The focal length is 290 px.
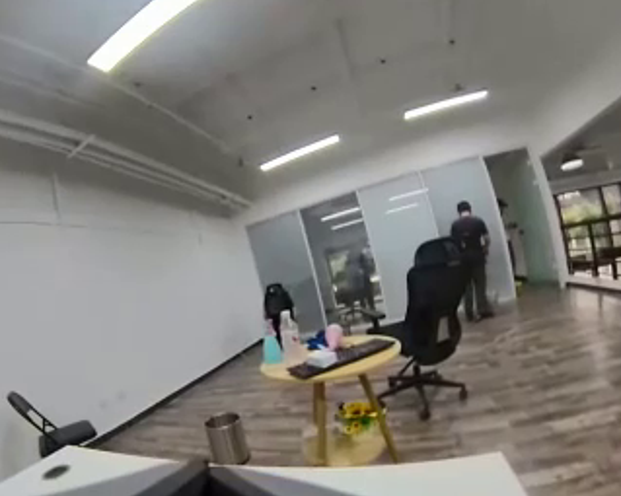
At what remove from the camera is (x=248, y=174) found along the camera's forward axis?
594.4 cm

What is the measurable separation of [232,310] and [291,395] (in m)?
2.585

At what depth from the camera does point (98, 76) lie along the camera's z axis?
1833 mm

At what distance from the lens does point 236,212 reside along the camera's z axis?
236.06 inches

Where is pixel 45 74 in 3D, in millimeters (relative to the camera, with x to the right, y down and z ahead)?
(-2166, -1768, 1876)

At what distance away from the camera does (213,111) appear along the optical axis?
413.0cm

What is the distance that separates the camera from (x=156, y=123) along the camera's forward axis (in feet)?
11.637

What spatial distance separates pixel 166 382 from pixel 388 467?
3263mm

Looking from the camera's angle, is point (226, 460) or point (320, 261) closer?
point (226, 460)

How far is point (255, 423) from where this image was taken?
2.076 meters

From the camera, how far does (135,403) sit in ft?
7.566

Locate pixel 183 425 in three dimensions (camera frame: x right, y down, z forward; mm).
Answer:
(-1063, 1581, 2139)

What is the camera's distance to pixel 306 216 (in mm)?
5692

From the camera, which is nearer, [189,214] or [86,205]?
[86,205]

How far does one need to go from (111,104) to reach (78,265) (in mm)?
1910

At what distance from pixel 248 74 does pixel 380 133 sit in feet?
8.363

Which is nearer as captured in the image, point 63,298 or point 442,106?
point 63,298

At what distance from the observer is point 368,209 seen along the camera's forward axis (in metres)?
5.410

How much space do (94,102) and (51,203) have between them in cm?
113.8

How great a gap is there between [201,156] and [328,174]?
223.7 cm

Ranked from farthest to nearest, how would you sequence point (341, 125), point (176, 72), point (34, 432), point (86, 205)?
1. point (341, 125)
2. point (176, 72)
3. point (86, 205)
4. point (34, 432)

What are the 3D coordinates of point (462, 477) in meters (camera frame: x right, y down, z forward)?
(0.218, 0.270, 0.310)

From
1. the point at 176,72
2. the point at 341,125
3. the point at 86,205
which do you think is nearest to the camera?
the point at 86,205
